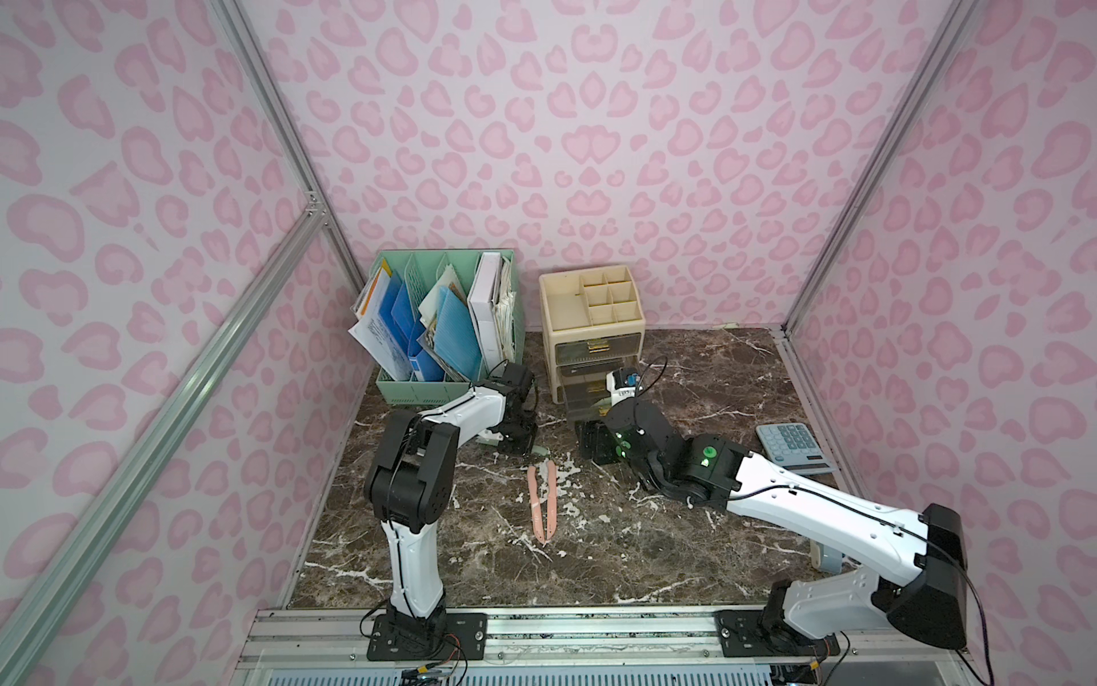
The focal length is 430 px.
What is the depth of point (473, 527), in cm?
87.9
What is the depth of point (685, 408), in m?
1.063
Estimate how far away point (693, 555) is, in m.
0.839
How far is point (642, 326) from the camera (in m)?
0.902
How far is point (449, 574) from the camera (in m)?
0.822
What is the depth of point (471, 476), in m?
0.953
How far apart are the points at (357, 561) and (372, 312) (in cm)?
51.1
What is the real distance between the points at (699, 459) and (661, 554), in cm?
41.8
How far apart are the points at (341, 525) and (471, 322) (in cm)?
50.4
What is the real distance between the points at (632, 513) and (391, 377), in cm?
62.5
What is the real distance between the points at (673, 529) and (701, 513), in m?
0.070
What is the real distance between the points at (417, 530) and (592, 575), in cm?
41.7
